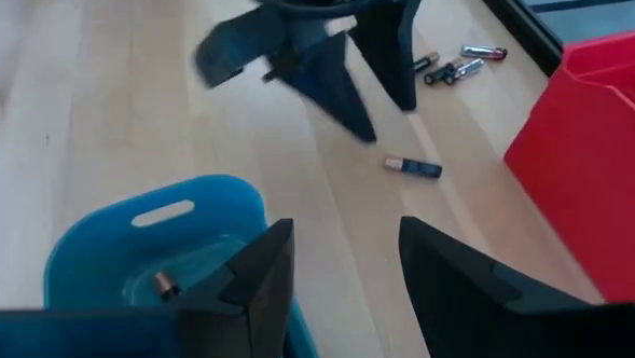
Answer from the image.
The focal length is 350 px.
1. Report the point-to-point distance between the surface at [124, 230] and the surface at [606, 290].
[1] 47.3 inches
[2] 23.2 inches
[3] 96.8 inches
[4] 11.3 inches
[4]
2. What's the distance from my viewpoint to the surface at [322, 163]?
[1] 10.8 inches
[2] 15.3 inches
[1]
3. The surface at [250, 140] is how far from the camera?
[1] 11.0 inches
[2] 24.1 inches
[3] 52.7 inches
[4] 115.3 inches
[1]
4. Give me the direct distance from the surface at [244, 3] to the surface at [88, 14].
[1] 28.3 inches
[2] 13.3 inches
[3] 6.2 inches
[3]
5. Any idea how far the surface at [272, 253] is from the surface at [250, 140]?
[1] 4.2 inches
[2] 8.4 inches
[2]
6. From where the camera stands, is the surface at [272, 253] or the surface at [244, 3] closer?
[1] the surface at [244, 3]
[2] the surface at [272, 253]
[2]
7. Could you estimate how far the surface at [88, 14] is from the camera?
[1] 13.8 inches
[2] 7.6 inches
[1]
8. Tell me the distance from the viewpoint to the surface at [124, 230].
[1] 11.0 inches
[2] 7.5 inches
[2]
